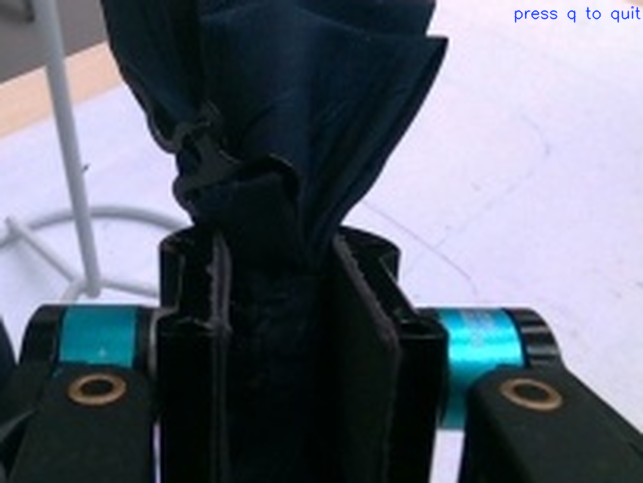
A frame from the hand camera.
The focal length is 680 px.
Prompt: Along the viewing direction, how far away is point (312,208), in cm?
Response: approx. 9.3 centimetres

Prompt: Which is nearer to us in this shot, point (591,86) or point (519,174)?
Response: point (519,174)

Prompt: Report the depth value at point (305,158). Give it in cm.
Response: approx. 9.2 centimetres

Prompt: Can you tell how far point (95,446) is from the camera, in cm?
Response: approx. 5.9 centimetres

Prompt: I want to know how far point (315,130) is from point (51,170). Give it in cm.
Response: approx. 27.8 centimetres

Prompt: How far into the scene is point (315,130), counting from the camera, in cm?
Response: approx. 9.3 centimetres

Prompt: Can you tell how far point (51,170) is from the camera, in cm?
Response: approx. 33.4 centimetres

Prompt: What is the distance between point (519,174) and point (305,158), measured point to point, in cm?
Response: approx. 31.2 centimetres

